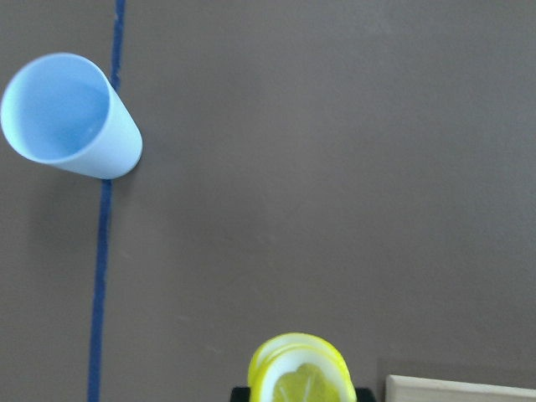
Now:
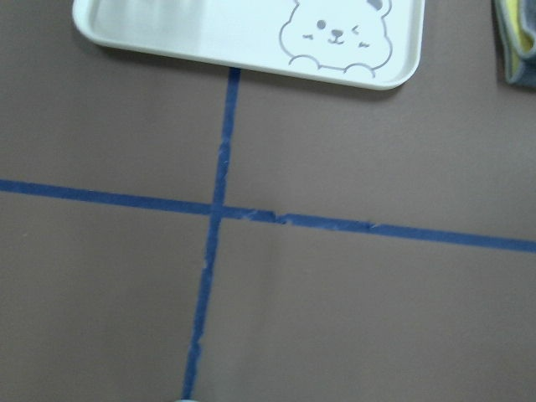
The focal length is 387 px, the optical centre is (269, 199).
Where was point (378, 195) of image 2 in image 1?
out of view
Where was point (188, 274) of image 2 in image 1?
[102, 26]
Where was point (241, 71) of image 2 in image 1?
out of view
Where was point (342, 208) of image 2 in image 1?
out of view
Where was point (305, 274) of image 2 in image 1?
[202, 11]
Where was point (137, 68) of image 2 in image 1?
out of view
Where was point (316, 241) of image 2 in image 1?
out of view
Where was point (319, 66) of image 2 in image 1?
out of view
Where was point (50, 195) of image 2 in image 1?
out of view
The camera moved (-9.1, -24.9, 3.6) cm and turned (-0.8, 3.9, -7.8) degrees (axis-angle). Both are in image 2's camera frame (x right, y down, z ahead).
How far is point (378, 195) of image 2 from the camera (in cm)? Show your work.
Same point in image 1: out of view, so can't triangulate
Depth by eye: about 33.0 cm
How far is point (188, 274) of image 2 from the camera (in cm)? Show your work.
Same point in image 1: (102, 26)
Lens distortion: small
Corrected for the turn = (102, 26) rotated by (0.8, -3.9, 7.8) degrees = (95, -10)
Disparity in y = -10 - 274 = -284 px
Pixels from centre = -10 - 199 = -209 px
Depth = (focal length * move down - pixels from centre * move ahead) / disparity = (387 * (-24.9) - (-209) * 3.6) / (-284) = (-9636.3 - (-752.4)) / (-284) = -8883.9 / (-284) = 31.3 cm
